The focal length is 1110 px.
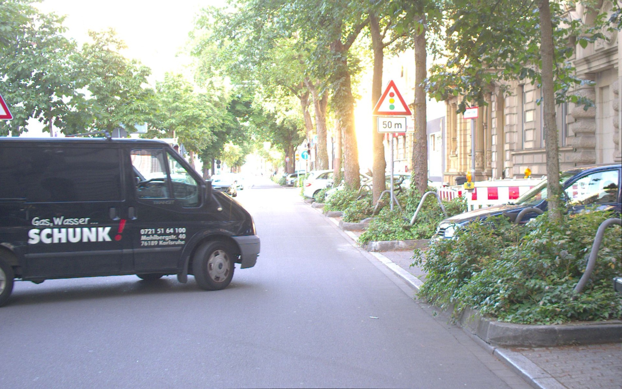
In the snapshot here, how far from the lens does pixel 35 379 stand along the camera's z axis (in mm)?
8493

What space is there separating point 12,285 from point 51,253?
57cm

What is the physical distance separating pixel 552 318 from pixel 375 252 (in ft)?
38.3

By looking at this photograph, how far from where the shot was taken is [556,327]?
378 inches

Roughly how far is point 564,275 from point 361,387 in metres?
3.52

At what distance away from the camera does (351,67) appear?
118ft

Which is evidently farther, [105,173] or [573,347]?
[105,173]

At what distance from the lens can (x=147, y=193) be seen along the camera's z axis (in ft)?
44.4

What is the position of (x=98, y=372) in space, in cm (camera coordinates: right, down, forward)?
(-164, 141, 864)

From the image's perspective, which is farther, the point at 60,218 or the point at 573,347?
the point at 60,218

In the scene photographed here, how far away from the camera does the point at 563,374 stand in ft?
27.6

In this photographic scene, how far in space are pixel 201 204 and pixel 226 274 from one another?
0.95 m

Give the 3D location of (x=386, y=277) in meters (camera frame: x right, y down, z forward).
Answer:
(1.14, 1.28, 16.31)

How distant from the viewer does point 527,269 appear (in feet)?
34.6

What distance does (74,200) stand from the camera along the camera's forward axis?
13048 mm

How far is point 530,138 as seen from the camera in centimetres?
3720

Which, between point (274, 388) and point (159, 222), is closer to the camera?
point (274, 388)

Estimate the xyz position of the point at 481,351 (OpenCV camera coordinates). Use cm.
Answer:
(153, 141, 985)

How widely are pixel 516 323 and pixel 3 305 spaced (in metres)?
5.97

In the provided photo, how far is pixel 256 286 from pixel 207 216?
5.26 feet

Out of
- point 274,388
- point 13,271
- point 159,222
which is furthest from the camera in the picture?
point 159,222

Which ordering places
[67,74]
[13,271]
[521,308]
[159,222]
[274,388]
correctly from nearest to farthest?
[274,388] < [521,308] < [13,271] < [159,222] < [67,74]

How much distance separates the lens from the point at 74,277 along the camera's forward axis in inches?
516
